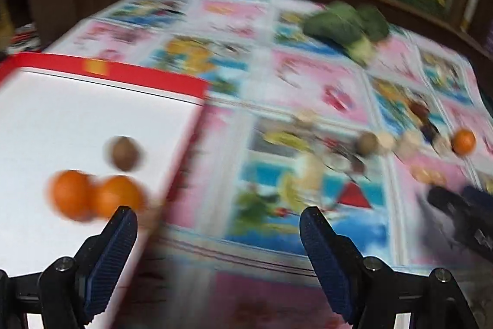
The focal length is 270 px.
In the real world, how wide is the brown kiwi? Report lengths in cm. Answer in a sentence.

In reality, the brown kiwi is 2.7 centimeters wide.

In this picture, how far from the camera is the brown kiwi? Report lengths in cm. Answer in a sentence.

From the lens, the brown kiwi is about 18.0 centimeters away.

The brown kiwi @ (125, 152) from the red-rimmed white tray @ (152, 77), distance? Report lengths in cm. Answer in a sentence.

The real-world distance between the brown kiwi and the red-rimmed white tray is approximately 9.2 centimeters.

